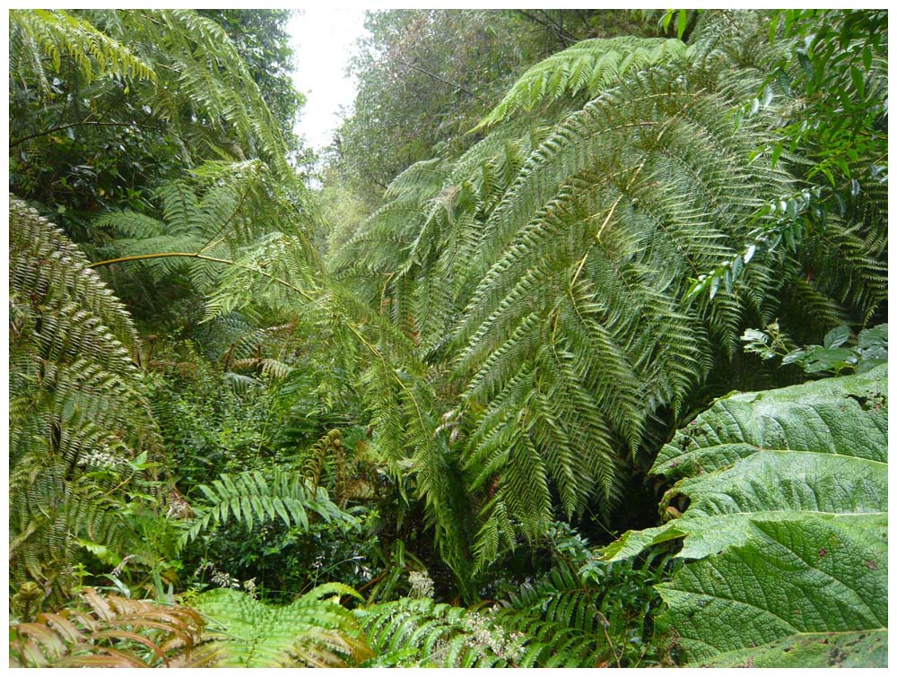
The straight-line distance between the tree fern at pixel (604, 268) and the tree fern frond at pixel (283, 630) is 5.1 ft.
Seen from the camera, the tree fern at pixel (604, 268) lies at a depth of 8.0 ft.
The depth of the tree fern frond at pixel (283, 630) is 6.4 ft.
